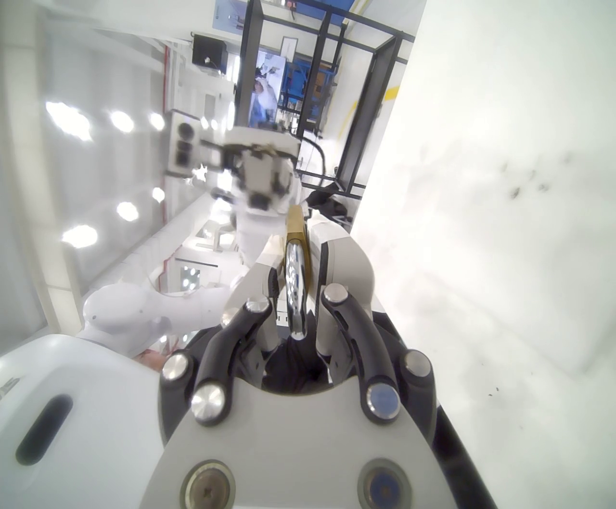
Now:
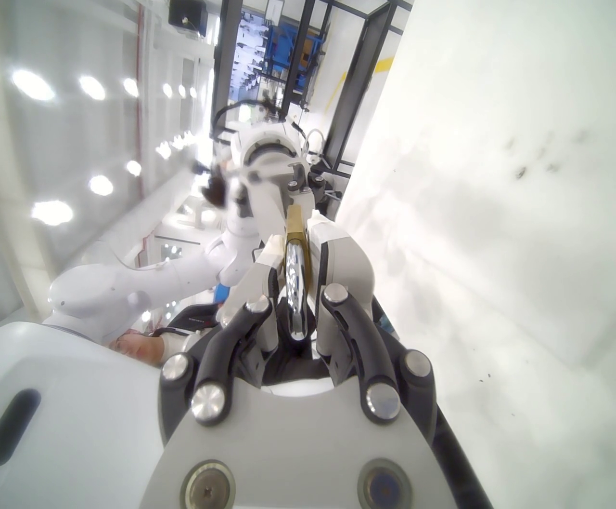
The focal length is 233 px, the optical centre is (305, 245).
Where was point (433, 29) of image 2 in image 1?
[432, 64]
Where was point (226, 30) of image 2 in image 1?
[245, 67]
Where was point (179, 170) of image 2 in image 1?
[200, 196]
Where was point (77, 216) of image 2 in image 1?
[103, 240]
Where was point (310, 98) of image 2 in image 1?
[324, 126]
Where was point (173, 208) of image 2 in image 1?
[194, 232]
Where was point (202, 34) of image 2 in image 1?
[222, 72]
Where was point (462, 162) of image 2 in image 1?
[462, 184]
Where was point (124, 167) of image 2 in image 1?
[149, 194]
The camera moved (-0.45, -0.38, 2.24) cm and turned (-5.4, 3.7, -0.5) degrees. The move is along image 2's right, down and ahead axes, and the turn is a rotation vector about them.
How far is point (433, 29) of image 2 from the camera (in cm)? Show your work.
Same point in image 1: (432, 64)
Lens distortion: too large to triangulate
Depth by eye ~ 33.3 cm
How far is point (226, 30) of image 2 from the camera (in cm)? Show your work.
Same point in image 1: (245, 67)
Lens distortion: too large to triangulate
Depth by eye ~ 91.3 cm
